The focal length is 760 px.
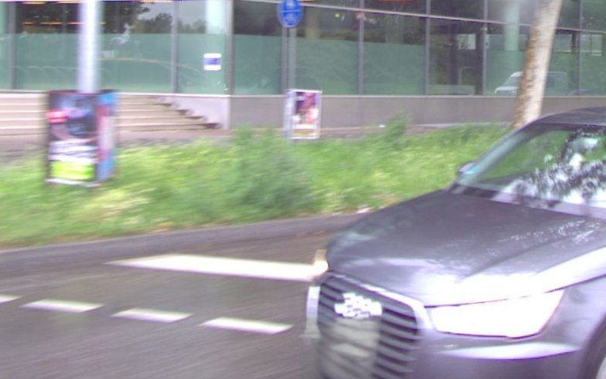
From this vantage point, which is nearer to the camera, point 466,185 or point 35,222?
point 466,185

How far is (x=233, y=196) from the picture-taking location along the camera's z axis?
7998 millimetres

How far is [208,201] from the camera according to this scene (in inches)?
317

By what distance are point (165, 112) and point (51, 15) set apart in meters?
34.7

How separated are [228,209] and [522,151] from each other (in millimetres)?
4055

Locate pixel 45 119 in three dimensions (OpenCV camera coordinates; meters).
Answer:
(-2.52, -0.69, 7.89)

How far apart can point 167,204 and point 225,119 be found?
1228 centimetres

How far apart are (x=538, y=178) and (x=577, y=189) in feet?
1.44

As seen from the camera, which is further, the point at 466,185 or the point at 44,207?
the point at 44,207

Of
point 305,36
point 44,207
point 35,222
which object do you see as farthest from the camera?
point 305,36

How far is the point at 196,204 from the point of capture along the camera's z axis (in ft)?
25.8

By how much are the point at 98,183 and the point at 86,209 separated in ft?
1.12

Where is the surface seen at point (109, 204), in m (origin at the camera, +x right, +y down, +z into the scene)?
(-1.76, 0.11, 7.39)

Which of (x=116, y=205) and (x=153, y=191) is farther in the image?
(x=153, y=191)

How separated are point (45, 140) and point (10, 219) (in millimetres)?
1066

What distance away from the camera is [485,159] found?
4537mm

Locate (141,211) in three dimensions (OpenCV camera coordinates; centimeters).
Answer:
(-154, 18, 773)

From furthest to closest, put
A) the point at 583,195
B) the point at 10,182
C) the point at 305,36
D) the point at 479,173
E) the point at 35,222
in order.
the point at 305,36 > the point at 10,182 > the point at 35,222 > the point at 583,195 > the point at 479,173

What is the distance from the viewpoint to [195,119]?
20.2 m

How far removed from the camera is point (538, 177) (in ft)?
16.0

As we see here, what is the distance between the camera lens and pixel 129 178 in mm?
8741

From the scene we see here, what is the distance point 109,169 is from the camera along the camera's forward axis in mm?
9104

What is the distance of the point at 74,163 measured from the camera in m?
7.88
